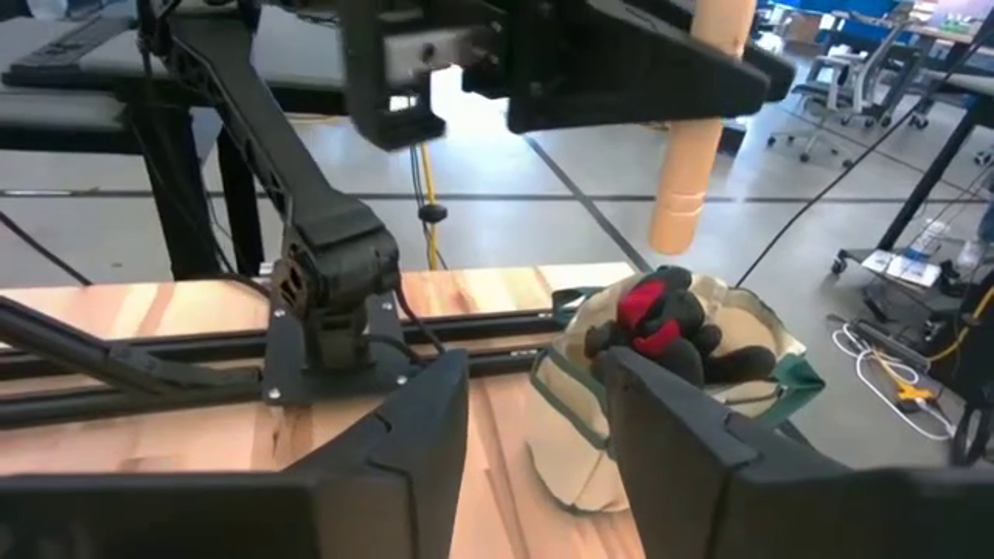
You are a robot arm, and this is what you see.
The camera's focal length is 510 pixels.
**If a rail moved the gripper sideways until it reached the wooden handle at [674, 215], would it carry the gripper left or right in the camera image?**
right

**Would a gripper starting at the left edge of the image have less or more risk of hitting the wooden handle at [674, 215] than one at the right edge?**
less

